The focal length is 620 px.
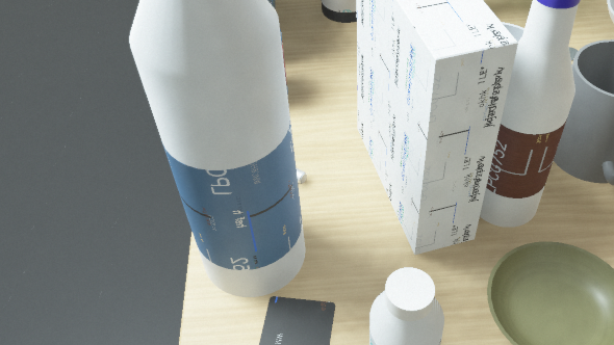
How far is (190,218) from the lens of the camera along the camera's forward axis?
1.507ft

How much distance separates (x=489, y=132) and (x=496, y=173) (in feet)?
0.245

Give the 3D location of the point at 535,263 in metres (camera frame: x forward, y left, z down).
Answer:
(0.500, -0.187, 0.074)

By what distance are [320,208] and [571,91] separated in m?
0.239

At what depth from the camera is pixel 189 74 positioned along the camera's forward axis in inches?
13.31

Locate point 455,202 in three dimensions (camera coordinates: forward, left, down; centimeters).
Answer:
(48.4, -11.7, 2.3)

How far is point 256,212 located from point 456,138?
0.488 ft

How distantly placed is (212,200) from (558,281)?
0.286 meters

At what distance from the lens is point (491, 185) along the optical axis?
51.1 centimetres

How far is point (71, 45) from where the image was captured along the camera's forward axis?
195.0 centimetres

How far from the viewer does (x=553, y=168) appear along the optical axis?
22.85 inches

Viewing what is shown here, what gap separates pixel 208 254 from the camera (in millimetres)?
480

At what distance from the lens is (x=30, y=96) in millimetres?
1794

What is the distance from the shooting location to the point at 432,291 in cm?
37.3

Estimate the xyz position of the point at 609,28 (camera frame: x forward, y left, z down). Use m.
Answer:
(0.721, -0.361, -0.172)

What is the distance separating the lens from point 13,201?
1529 millimetres
